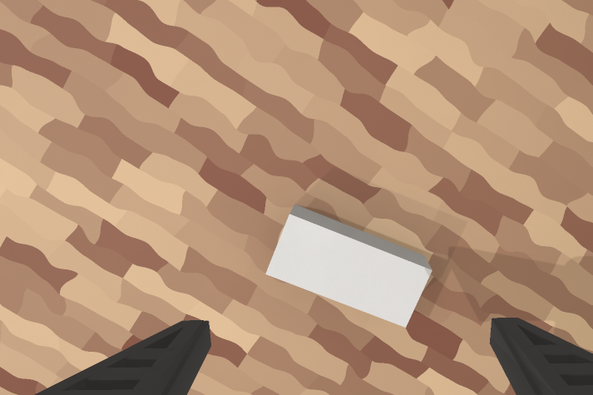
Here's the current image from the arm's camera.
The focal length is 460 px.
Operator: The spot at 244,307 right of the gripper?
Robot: no
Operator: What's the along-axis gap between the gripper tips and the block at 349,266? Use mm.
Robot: 103 millimetres
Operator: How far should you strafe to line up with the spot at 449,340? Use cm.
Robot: 5.2 centimetres to the right
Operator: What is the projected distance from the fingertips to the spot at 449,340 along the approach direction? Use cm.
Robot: 12.1 centimetres
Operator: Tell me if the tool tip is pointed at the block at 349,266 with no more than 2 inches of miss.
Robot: yes
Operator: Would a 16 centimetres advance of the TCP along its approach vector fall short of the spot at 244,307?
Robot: no
